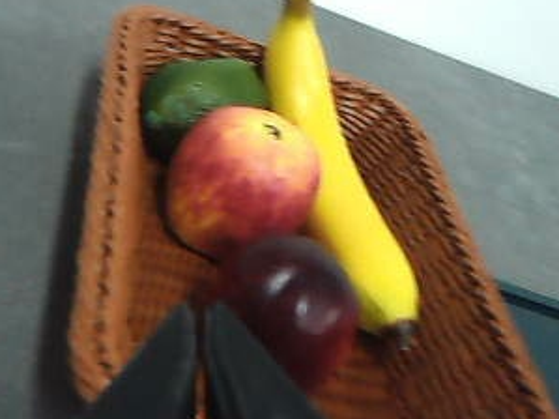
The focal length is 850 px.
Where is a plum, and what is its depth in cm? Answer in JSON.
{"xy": [300, 307], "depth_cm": 31.9}
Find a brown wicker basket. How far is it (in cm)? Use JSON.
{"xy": [468, 416], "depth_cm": 35.1}
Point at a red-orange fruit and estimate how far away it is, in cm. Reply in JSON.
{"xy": [242, 178], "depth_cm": 37.0}
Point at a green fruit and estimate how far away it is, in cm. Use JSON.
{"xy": [200, 94], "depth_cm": 42.6}
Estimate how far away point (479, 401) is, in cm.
35.2
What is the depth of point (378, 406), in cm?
37.5
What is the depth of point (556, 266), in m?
0.569
